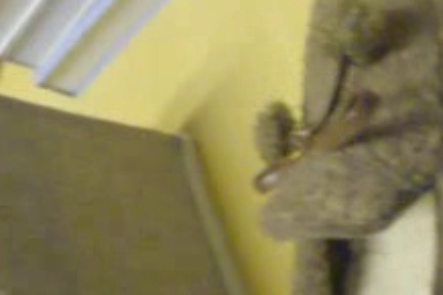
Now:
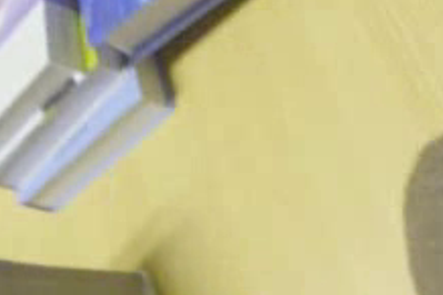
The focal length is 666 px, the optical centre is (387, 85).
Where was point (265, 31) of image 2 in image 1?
out of view
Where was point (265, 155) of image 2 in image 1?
out of view
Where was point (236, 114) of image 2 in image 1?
out of view
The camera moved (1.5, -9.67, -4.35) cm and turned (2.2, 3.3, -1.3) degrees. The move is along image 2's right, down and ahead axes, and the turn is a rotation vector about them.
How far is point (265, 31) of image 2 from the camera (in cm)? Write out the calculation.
Match in image 1: out of view, so can't triangulate
Estimated depth ≈ 41.2 cm
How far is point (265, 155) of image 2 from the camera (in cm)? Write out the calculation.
Match in image 1: out of view, so can't triangulate
Estimated depth ≈ 37.5 cm
